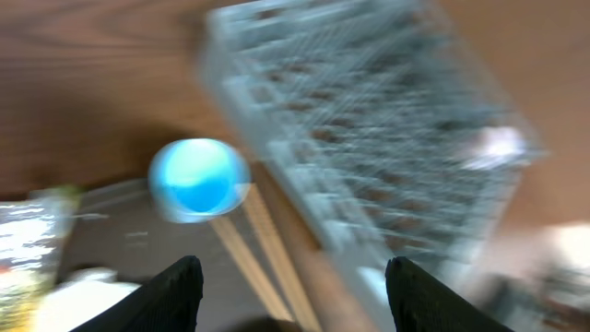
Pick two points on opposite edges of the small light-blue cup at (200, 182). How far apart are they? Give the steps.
True size ≈ 7.8 cm
Opposite edges: (184, 140), (214, 217)
Apparent size = √((214 - 184)² + (217 - 140)²) = 83 px
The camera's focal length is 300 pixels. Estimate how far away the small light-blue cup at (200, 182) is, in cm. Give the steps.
Depth = focal length × true size / apparent size = 300 × 7.8 / 83 = 28.2 cm
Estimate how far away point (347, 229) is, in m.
0.36
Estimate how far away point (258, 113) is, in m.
0.36
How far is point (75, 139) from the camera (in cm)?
32.0
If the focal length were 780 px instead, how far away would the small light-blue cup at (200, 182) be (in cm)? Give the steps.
Depth = focal length × true size / apparent size = 780 × 7.8 / 83 = 73.3 cm
